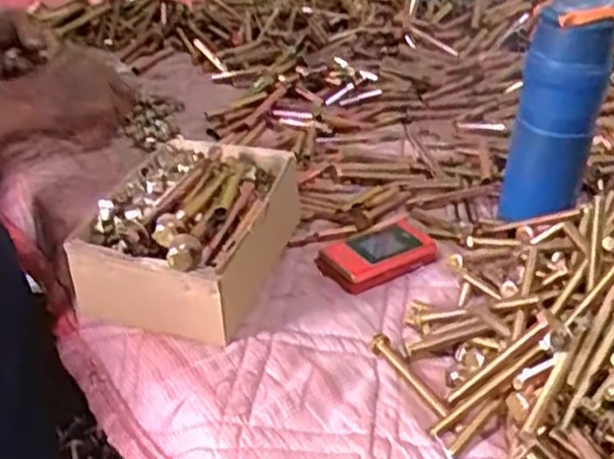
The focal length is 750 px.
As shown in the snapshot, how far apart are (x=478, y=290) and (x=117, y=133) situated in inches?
16.92

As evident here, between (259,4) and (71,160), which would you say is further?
(259,4)

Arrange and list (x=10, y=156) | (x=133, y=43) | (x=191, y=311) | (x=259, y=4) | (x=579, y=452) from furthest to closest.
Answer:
(x=259, y=4), (x=133, y=43), (x=10, y=156), (x=191, y=311), (x=579, y=452)

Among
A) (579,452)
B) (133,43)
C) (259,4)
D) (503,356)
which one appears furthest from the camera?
(259,4)

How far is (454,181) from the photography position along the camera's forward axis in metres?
0.812

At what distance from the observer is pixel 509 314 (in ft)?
1.812

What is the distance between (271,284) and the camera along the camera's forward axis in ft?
2.135

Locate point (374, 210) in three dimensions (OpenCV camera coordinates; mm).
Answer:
(68, -19, 755)

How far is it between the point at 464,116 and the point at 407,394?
0.520 metres

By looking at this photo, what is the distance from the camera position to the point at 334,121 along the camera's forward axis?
0.913 meters

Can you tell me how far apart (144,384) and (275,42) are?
724mm

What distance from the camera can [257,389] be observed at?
53.3 cm

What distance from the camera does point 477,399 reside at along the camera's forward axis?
1.690ft

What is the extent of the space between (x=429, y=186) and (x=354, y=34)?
1.229 feet

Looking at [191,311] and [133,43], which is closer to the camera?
[191,311]

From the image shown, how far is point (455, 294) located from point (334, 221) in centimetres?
14.6

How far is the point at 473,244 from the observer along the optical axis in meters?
0.714

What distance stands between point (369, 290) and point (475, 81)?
0.474 metres

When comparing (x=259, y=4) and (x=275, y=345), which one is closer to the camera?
(x=275, y=345)

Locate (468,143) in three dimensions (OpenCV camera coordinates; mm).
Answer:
(202, -108, 934)

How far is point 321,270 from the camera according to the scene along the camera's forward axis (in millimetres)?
653

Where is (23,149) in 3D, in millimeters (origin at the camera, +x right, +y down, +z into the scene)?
(-279, -78, 757)

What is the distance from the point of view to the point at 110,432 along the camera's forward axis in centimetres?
57.2
